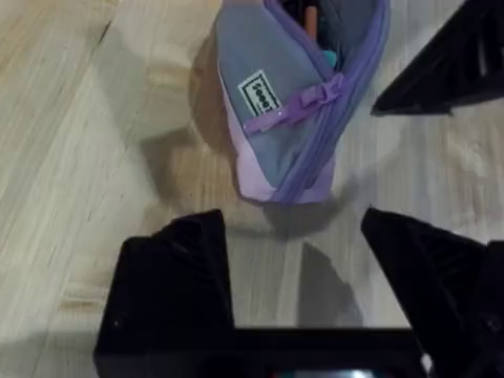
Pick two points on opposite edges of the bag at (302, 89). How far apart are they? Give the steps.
Actual size ~ 11.4 cm
Edges: (302, 28), (302, 202)
Size in pixels = 202 - 28 = 174 px
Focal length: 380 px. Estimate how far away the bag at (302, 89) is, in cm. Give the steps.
Distance from the camera = focal length * actual size / size in pixels = 380 * 11.4 / 174 = 24.9 cm
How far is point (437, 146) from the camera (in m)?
0.341
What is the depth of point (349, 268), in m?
0.278
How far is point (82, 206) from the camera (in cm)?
26.1
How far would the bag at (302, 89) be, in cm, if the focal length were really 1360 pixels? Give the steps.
Distance from the camera = focal length * actual size / size in pixels = 1360 * 11.4 / 174 = 89.1 cm
